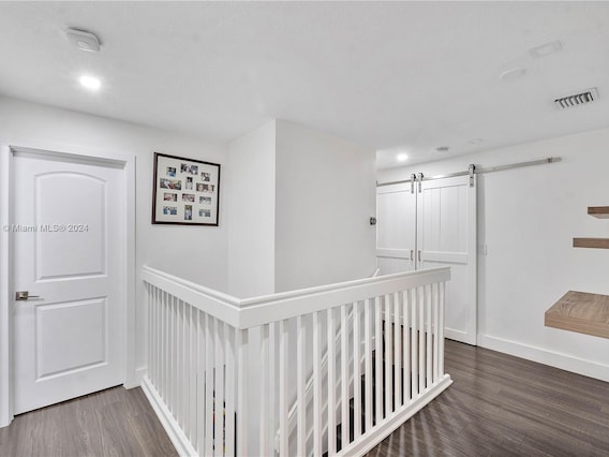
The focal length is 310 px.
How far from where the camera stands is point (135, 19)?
4.51ft

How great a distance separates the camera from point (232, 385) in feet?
4.47

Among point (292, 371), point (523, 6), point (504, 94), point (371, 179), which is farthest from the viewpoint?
point (371, 179)

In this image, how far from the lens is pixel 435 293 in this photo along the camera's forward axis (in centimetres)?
257

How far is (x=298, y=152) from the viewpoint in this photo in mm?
2734

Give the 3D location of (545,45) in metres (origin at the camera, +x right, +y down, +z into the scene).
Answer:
(1.23, -0.93, 1.61)

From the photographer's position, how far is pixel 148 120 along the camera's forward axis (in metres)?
2.57

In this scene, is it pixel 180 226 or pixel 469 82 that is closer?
pixel 469 82

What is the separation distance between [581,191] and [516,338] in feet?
5.33

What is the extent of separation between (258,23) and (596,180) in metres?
3.33

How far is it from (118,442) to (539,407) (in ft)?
9.88

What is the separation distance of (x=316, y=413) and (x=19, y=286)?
7.46 ft

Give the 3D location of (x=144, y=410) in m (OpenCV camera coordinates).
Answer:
(-1.20, 1.36, 2.25)

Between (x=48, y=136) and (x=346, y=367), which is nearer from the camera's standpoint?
(x=346, y=367)

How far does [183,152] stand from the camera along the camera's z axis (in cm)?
291

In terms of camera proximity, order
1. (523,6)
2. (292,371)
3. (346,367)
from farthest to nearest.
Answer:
(292,371) → (346,367) → (523,6)

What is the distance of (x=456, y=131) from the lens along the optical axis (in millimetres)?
2950

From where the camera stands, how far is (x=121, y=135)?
256cm

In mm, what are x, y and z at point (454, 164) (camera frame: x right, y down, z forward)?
(1867, -801, 3910)

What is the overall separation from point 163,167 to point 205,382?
1959 mm

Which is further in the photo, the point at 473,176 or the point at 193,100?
the point at 473,176

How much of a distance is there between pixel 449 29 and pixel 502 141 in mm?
2248

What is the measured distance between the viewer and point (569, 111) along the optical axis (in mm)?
2481
